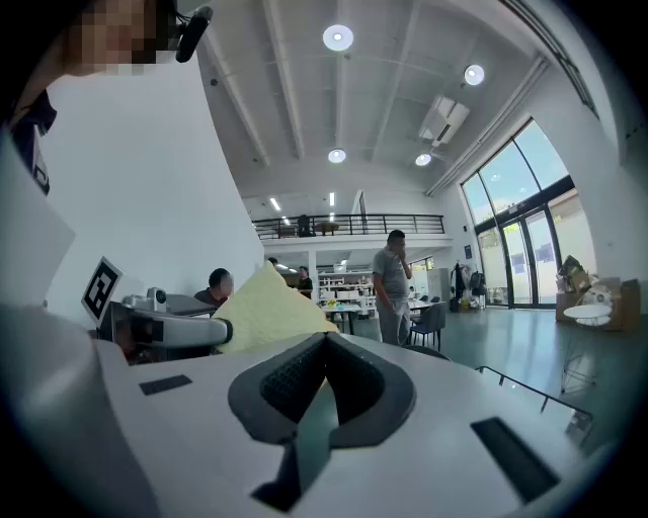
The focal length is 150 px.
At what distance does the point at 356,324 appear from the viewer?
12.895ft

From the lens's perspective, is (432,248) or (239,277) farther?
(432,248)

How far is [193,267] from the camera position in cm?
120.1

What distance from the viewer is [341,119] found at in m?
3.570

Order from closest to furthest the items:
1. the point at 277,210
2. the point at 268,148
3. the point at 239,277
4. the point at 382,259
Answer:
the point at 382,259 < the point at 239,277 < the point at 268,148 < the point at 277,210

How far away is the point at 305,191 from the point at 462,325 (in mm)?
5998

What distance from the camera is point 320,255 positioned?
5354 millimetres

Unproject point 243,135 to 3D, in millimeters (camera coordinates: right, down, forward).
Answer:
(-2506, -3734, 3584)

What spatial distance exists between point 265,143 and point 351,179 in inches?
127.87

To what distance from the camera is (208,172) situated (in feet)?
4.443

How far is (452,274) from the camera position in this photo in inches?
159.23

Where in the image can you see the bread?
[268,309]

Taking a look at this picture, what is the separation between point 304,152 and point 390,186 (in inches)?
132.59

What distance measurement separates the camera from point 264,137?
396.2cm

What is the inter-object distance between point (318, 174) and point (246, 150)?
2633 mm

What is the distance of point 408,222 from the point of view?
4.965 metres

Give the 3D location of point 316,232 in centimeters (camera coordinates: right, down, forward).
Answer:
(-33.0, -88.6, 529.3)

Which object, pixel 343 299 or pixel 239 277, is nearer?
pixel 239 277
